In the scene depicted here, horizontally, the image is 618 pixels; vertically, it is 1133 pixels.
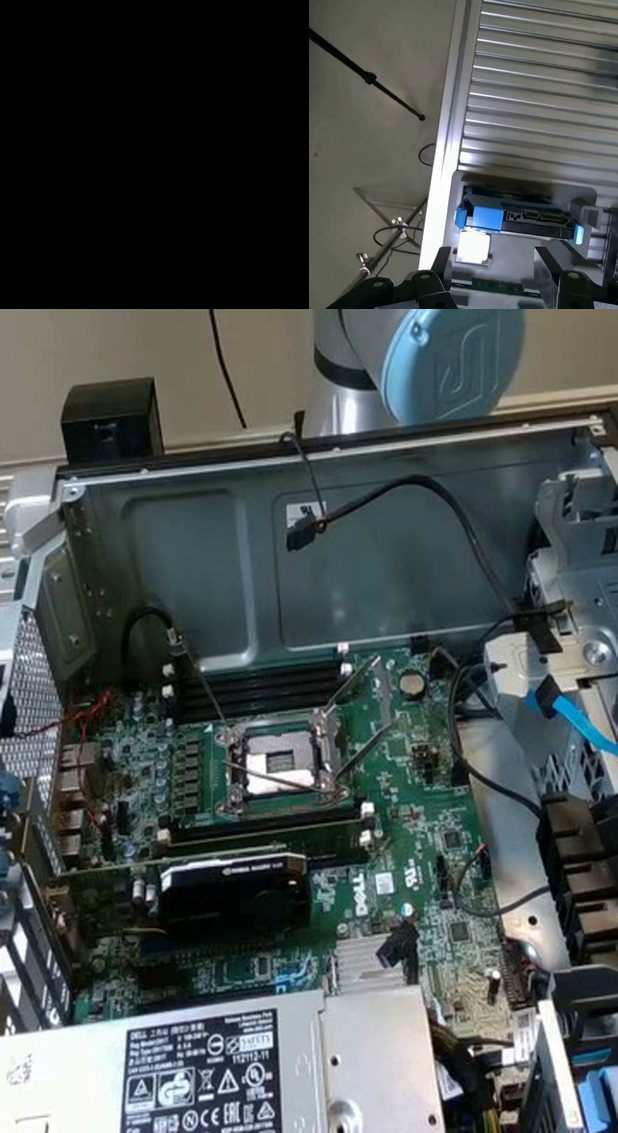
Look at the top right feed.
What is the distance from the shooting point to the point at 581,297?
0.263ft

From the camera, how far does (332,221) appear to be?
1256 mm

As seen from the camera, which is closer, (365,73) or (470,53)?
(470,53)

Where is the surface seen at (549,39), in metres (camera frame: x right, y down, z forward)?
(0.127, -0.170, 0.368)

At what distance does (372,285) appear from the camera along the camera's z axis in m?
0.091

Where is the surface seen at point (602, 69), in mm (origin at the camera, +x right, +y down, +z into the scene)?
(206, -125, 365)

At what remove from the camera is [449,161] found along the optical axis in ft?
1.234

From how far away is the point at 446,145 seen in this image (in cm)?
37.8

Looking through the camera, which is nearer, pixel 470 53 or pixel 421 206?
pixel 470 53

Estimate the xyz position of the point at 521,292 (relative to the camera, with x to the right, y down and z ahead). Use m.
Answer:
(0.082, 0.195, 0.349)

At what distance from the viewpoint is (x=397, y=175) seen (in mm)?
1231

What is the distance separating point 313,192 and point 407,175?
47.9 centimetres

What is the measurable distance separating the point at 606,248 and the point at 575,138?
0.169 m

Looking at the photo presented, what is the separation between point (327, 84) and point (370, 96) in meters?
0.218

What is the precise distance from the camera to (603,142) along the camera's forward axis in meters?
0.368

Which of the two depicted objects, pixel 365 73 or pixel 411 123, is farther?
pixel 411 123

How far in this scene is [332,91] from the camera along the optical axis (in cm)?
125.1

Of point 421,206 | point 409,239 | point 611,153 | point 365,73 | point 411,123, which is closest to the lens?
point 611,153

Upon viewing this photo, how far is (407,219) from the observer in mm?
899

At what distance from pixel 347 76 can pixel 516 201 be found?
4.061 feet

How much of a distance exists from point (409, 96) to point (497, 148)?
946mm

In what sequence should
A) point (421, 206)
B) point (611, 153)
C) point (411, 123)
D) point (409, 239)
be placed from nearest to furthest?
1. point (611, 153)
2. point (409, 239)
3. point (421, 206)
4. point (411, 123)

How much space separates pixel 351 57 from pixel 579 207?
49.78 inches
